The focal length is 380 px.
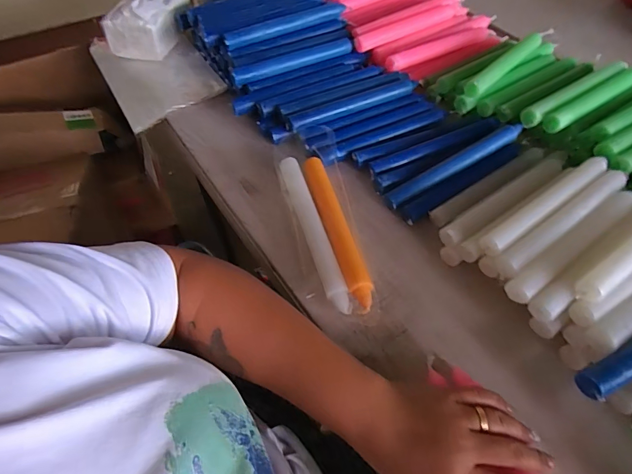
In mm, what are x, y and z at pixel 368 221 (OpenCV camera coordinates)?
(63, -18, 452)

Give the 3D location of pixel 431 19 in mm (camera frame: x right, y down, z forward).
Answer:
(190, -359, 624)

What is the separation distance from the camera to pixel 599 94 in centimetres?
50.5

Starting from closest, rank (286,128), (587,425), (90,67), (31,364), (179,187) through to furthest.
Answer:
(31,364)
(587,425)
(286,128)
(90,67)
(179,187)

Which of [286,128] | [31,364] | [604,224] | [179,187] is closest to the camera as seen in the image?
[31,364]

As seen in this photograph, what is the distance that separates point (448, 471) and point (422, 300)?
0.528 feet

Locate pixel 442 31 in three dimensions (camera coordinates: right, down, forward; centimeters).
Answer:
(20.8, -33.8, 62.3)

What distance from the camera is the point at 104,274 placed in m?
0.27

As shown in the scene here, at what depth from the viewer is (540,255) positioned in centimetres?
35.6

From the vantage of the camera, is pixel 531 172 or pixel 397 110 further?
pixel 397 110

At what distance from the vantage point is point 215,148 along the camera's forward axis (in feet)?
1.75

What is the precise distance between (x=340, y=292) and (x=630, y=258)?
26.5 centimetres

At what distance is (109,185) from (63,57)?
0.29 metres

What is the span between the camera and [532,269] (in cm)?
34.8

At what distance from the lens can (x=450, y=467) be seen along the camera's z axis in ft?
0.87

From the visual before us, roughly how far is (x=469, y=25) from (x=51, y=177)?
805mm

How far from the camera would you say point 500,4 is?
817mm

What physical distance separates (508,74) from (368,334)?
0.43 m

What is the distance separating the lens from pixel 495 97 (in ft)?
1.71

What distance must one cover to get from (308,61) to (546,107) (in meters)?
0.33

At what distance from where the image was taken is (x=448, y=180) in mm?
457

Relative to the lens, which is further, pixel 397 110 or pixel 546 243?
pixel 397 110
